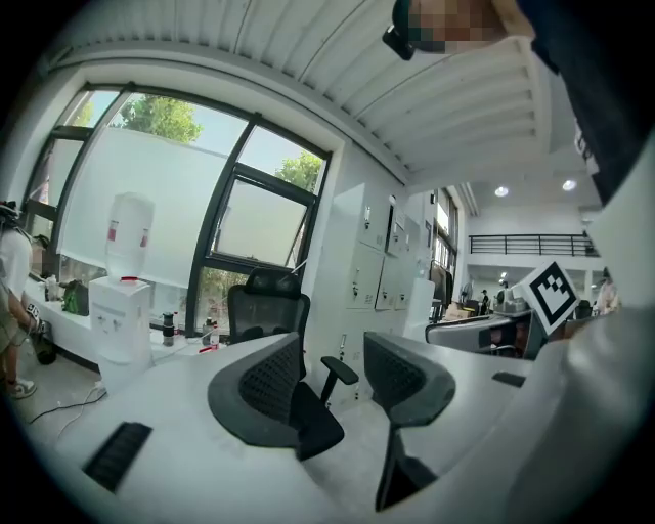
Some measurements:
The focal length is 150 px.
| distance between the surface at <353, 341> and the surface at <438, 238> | 411cm |
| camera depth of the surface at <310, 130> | 135cm |
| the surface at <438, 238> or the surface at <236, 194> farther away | the surface at <438, 238> |
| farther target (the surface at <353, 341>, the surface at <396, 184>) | the surface at <396, 184> |
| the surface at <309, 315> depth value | 126cm |
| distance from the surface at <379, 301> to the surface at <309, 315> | 59cm |
